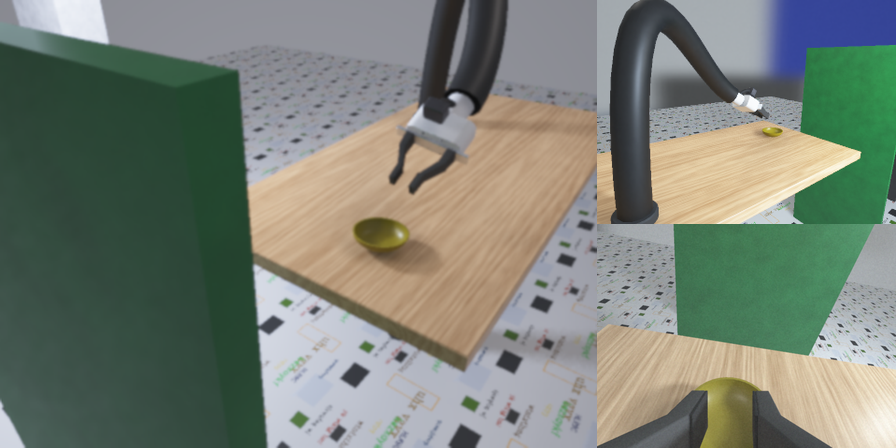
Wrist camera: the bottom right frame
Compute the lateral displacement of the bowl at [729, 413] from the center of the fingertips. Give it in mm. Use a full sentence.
Measured left/right from the fingertips, the bowl at [729, 413] sits 10 millimeters to the left.
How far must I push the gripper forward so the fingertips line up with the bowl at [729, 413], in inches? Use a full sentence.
The forward offset of the bowl at [729, 413] from the gripper's fingertips along the gripper's pointing direction is 3.8 inches.
